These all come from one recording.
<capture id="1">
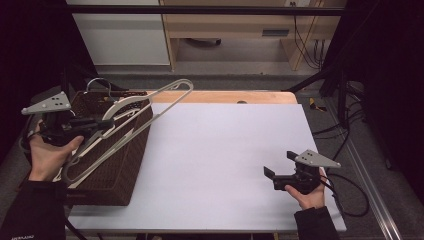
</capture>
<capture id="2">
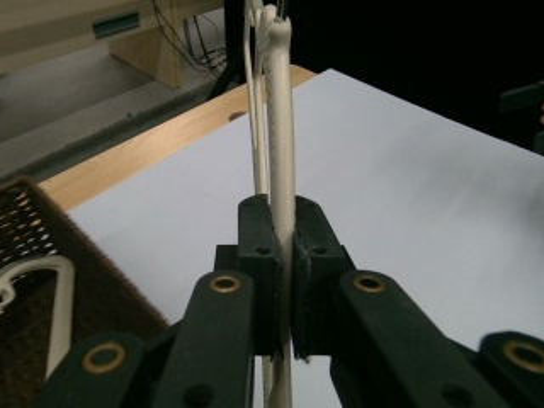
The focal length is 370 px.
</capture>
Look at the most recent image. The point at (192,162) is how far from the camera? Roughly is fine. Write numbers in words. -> Five hundred twenty-six millimetres
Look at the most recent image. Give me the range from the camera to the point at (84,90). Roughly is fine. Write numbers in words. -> One thousand seven hundred nineteen millimetres
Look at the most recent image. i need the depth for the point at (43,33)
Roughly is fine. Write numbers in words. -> One thousand two hundred twenty-seven millimetres
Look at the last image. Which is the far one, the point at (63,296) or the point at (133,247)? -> The point at (133,247)
